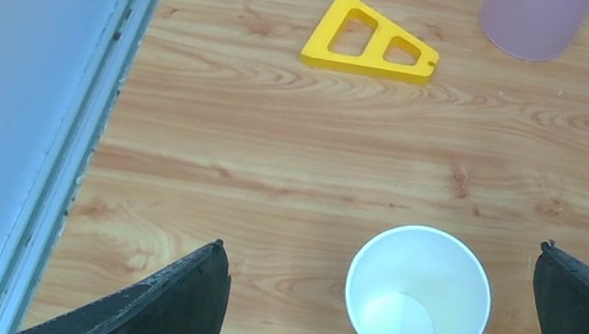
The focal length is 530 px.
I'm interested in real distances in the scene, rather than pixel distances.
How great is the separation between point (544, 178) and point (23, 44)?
46.9 centimetres

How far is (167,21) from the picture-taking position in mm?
570

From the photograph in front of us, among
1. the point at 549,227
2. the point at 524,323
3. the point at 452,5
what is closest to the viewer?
the point at 524,323

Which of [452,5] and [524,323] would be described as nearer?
[524,323]

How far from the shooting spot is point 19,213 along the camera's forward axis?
1.646 ft

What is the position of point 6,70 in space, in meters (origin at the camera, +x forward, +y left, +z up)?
(0.473, 0.227, 0.076)

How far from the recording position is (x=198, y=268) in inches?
5.02

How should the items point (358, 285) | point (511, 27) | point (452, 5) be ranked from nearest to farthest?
point (358, 285)
point (511, 27)
point (452, 5)

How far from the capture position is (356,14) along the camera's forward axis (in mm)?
556

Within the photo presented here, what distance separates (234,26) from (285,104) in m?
0.109

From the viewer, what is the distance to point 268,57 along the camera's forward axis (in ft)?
1.786

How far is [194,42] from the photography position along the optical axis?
0.555 m

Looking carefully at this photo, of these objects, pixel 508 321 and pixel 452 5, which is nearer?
pixel 508 321

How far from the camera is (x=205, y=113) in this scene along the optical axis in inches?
20.23

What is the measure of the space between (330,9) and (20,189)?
0.331 metres

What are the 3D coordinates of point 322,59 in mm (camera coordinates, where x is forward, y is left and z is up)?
(525, -29, 104)

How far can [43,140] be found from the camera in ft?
1.721

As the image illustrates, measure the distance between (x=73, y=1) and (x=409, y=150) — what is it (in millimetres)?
345

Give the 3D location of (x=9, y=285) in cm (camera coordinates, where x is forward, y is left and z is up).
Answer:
(46.7, 22.7, -9.7)

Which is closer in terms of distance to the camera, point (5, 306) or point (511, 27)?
point (5, 306)

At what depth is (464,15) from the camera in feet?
1.866

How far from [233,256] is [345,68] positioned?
21.5 cm
